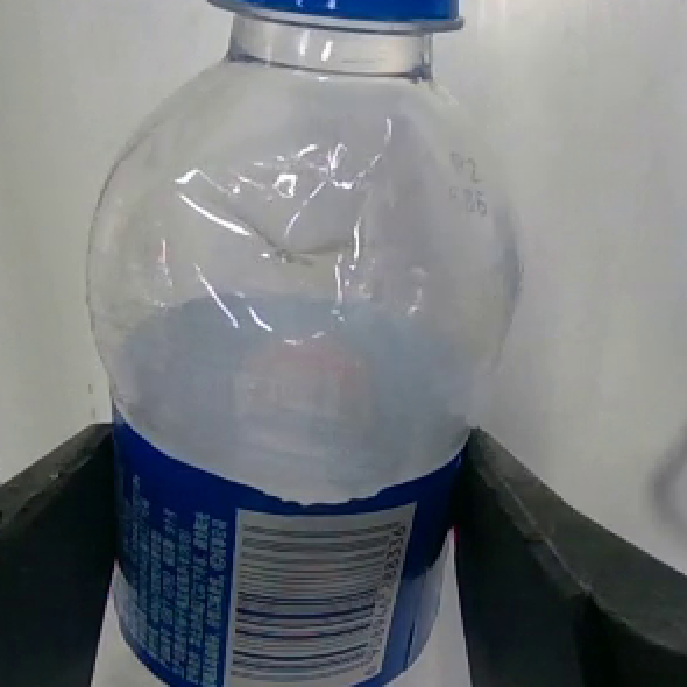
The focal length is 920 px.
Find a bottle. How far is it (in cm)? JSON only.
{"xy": [303, 257], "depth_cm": 11.2}
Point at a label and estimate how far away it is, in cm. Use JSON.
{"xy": [266, 606], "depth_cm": 12.3}
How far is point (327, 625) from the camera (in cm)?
12.6
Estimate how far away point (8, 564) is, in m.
0.094
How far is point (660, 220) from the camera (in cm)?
23.6
